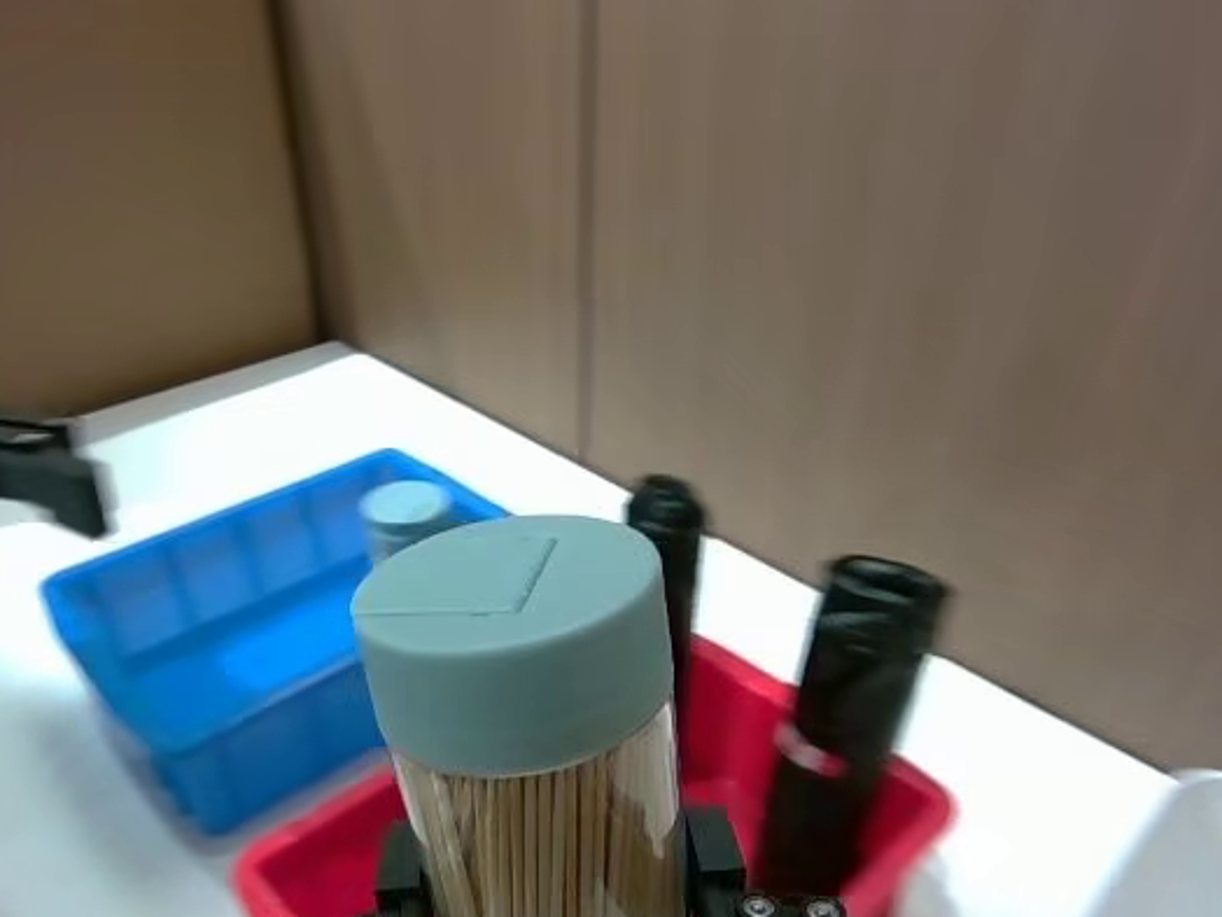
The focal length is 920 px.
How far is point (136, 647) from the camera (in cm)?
54.5
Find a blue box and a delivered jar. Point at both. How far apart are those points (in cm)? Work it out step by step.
Blue box: pixel (211, 631), depth: about 56.7 cm
Delivered jar: pixel (511, 635), depth: about 11.7 cm
Offset in the image plane: about 20.1 cm
Depth offset = 56.7 - 11.7 = 45.0 cm
Total distance = sqrt(offset in the image plane^2 + depth offset^2) = sqrt(20.1^2 + 45.0^2) = 49.3 cm
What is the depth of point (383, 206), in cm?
81.0
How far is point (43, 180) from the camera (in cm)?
73.7
